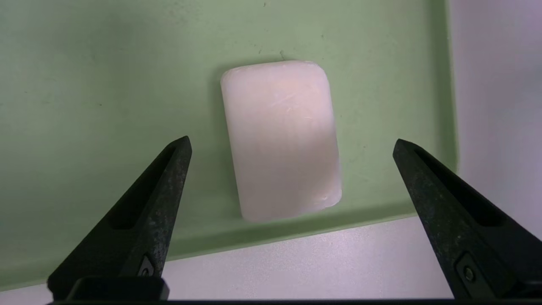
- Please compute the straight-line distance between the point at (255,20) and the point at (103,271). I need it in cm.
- 15.7 cm
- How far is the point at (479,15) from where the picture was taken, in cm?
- 19.5 cm
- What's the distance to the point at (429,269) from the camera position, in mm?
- 199 mm
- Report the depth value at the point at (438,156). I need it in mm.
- 194 mm
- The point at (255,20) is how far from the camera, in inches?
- 6.7 in
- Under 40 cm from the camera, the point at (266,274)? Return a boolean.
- true
